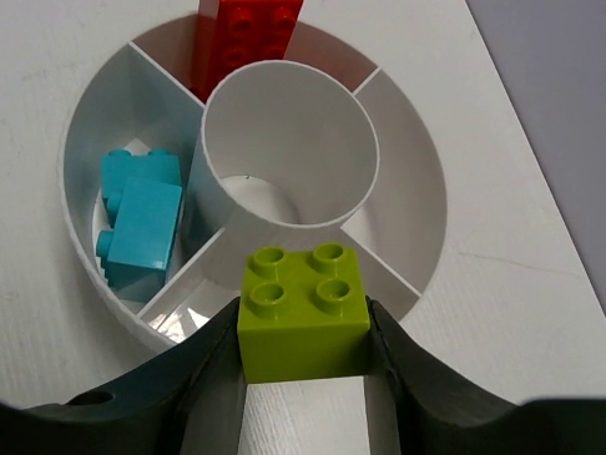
Across, is the lime green brick at pixel [303, 312] bigger than 2 inches? Reply YES or NO.
=> NO
How distant is the lime green brick at pixel [303, 312] from the red brick at pixel [251, 20]? Tell me briefly.
=> Around 4.3 inches, point to point.
Between the red brick at pixel [251, 20] and the lime green brick at pixel [303, 312], which is nearer the lens? Tell me briefly.
=> It looks like the lime green brick is nearer.
